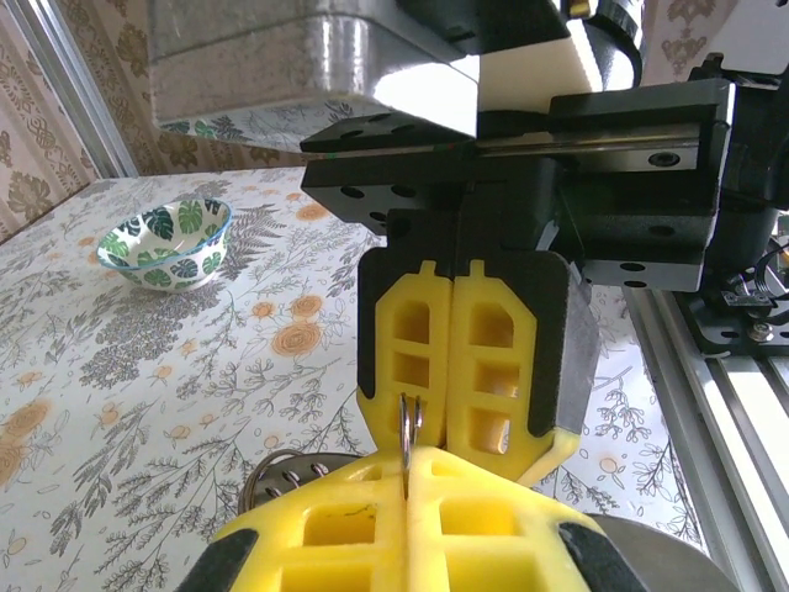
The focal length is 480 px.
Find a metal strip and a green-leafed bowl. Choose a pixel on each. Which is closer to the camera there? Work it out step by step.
Metal strip: pixel (40, 19), depth ≈ 63.4 cm
Green-leafed bowl: pixel (163, 233), depth ≈ 49.0 cm
Comparison: 49.0 < 63.4
Closer to the camera: green-leafed bowl
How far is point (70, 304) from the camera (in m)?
0.466
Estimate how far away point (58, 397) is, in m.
0.365
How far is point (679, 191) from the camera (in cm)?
11.0
